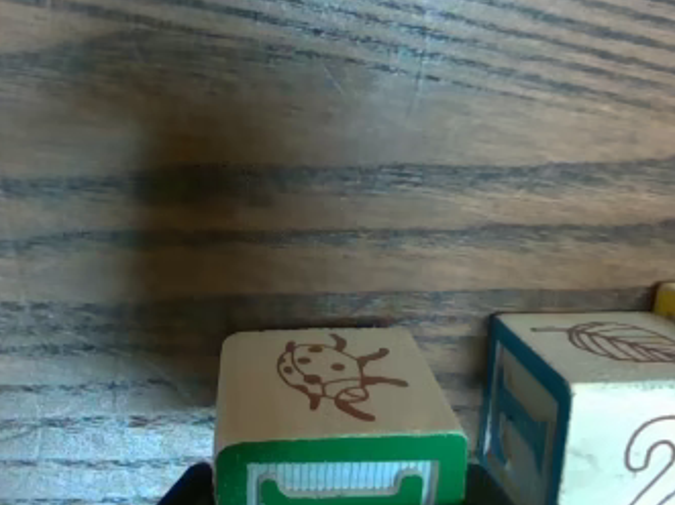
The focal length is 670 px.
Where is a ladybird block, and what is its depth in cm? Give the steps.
Position in the image: (339, 436)
Edges: (217, 481), (463, 481)
Size in pixels = 463 − 217 = 246 px
Real size ≈ 2.9 cm
Depth = focal length × real size ÷ size in pixels = 670 × 2.9 ÷ 246 = 7.9 cm
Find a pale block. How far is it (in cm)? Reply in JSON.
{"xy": [625, 408], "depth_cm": 8.8}
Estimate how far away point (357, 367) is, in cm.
9.5
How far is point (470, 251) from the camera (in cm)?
11.1
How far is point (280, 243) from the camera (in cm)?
10.7
